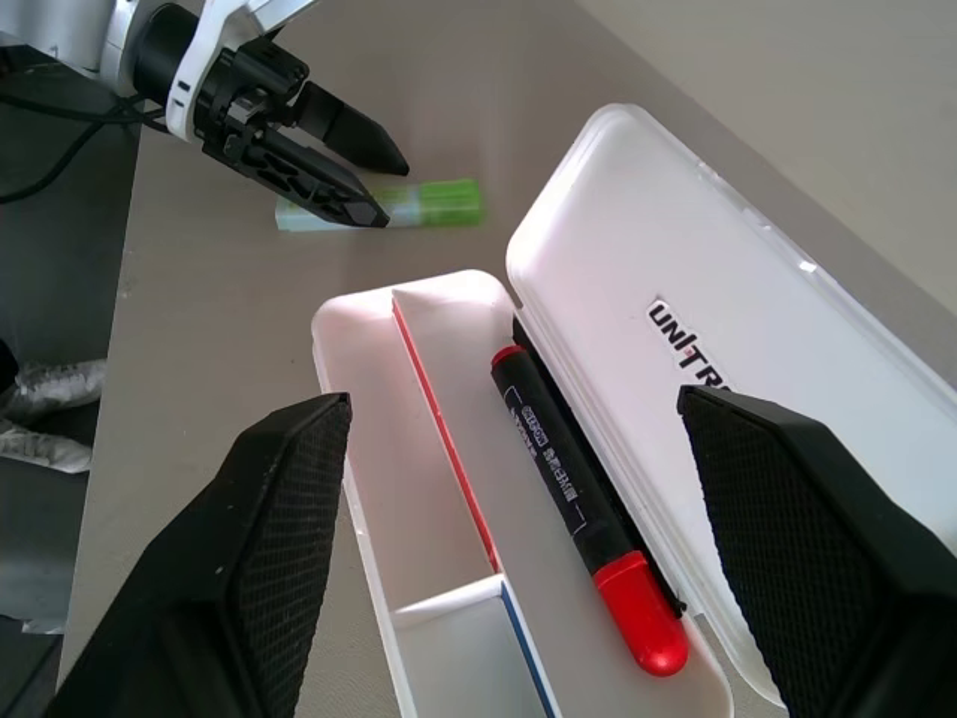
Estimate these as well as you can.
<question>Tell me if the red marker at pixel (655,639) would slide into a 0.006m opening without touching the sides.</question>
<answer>no</answer>
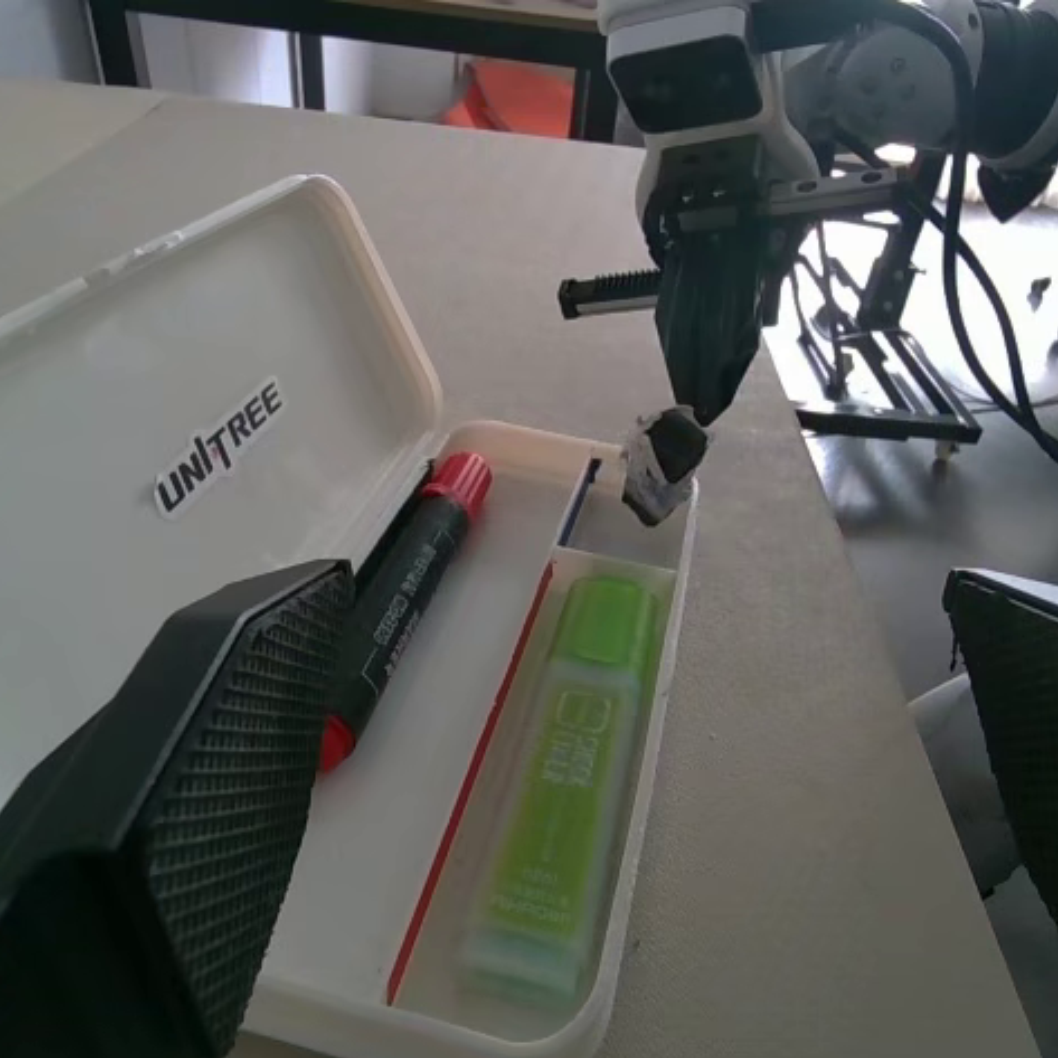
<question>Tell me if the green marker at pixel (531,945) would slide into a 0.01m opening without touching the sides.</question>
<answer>no</answer>
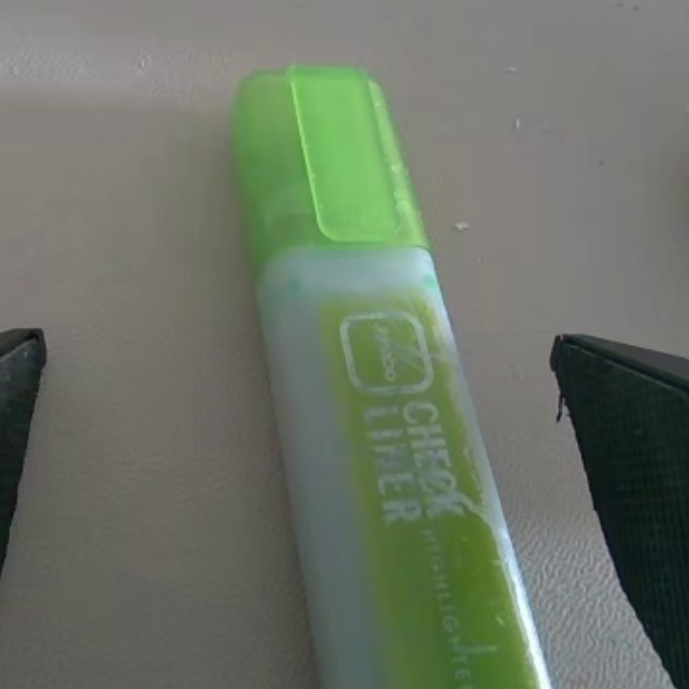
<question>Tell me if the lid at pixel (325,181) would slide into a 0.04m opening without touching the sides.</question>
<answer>yes</answer>
